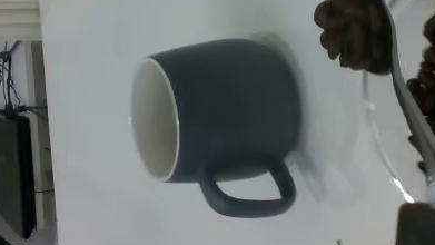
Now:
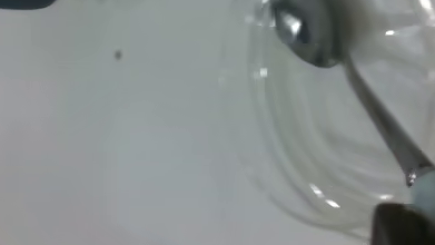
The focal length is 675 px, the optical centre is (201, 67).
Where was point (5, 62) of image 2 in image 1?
[226, 232]
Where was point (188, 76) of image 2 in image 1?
out of view
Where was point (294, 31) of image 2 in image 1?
out of view
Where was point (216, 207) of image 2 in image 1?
out of view
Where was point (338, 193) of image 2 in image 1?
out of view
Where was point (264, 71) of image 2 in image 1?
out of view
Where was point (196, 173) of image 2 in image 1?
out of view
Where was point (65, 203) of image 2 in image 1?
out of view
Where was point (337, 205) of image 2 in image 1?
out of view
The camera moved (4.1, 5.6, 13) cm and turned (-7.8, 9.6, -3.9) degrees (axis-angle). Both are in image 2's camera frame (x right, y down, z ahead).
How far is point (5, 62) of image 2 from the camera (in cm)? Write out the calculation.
In image 1: (226, 232)
Lens distortion: small
Corrected for the turn = (226, 232) rotated by (7.8, -9.6, 3.9) degrees = (105, 136)
Shift in x = 105 - 5 = 100 px
Pixels from centre = 105 - 201 = -96 px
Depth = (focal length * move right - pixels from centre * move ahead) / shift = (675 * 4.1 - (-96) * 13) / 100 = (2767.5 - (-1248)) / 100 = 4015.5 / 100 = 40.2 cm
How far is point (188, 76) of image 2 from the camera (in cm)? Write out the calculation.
In image 1: out of view, so can't triangulate
Depth by eye ≈ 25.0 cm
